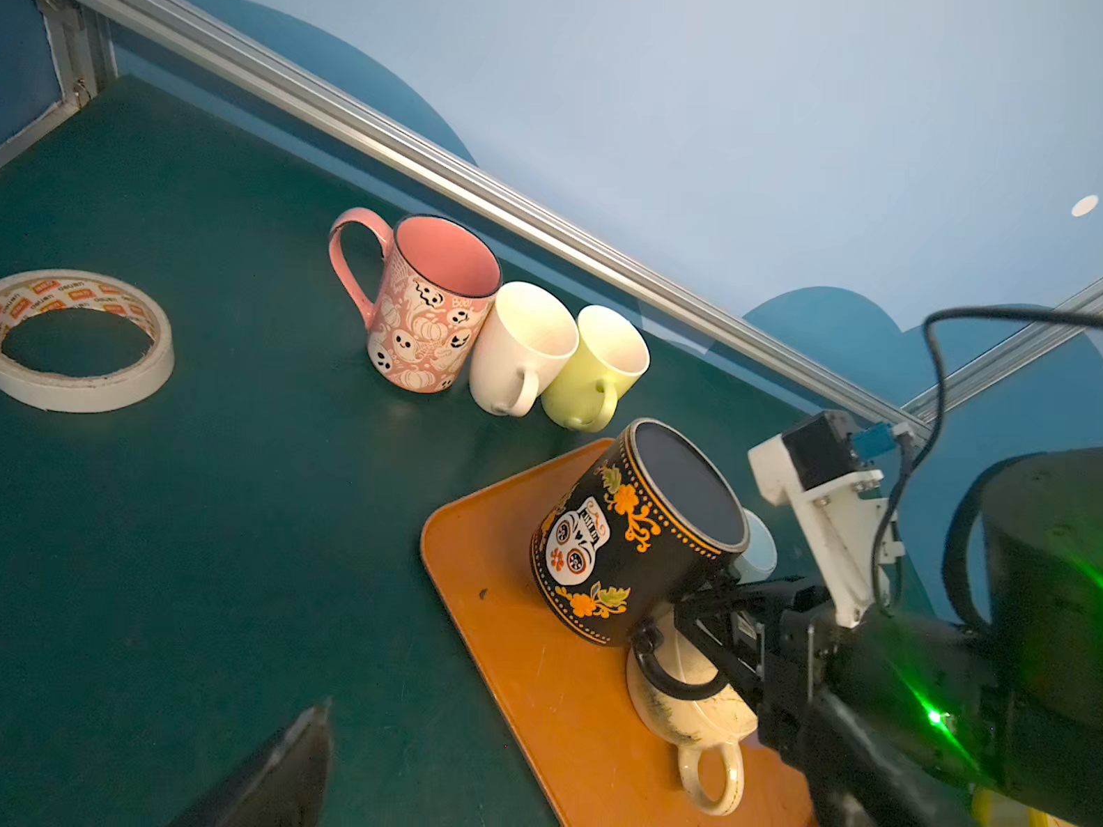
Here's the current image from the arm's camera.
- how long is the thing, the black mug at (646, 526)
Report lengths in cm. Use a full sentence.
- Tip to tip, the black mug at (646, 526) measures about 14.0 centimeters.
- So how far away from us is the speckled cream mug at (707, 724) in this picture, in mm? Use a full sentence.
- The speckled cream mug at (707, 724) is at a depth of 320 millimeters.
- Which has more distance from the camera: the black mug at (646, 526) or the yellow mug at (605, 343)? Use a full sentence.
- Of the pair the yellow mug at (605, 343) and the black mug at (646, 526), the one farther out is the yellow mug.
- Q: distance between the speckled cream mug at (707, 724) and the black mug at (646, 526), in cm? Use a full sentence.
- The distance from the speckled cream mug at (707, 724) to the black mug at (646, 526) is 15.0 centimeters.
